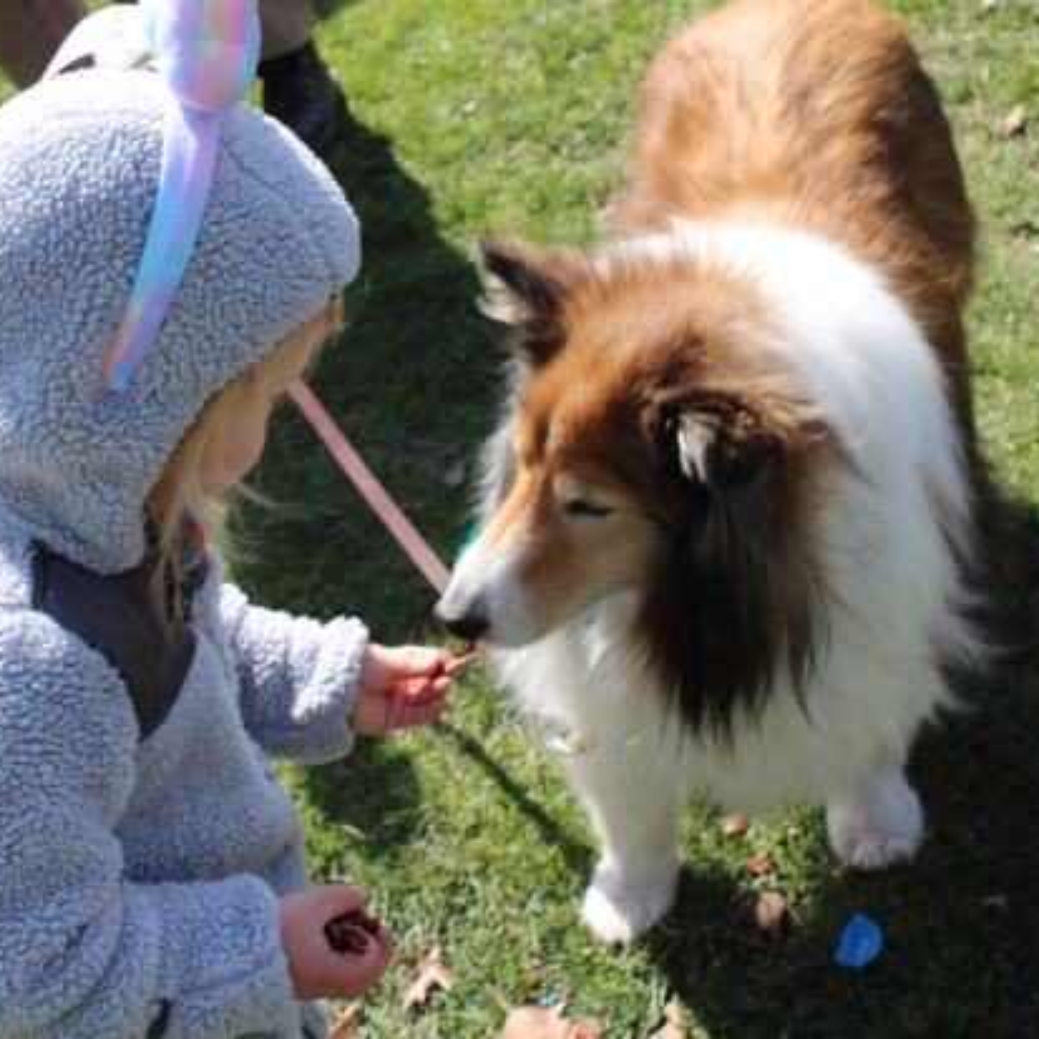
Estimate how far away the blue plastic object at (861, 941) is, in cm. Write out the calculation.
Opposite edges: (859, 913), (858, 969)
Actual size ≈ 10.9 cm
Size in pixels = sqrt((859 - 858)^2 + (969 - 913)^2) = 56 px
Focal length ≈ 1450 px
Distance from the camera = focal length * actual size / size in pixels = 1450 * 10.9 / 56 = 282.2 cm
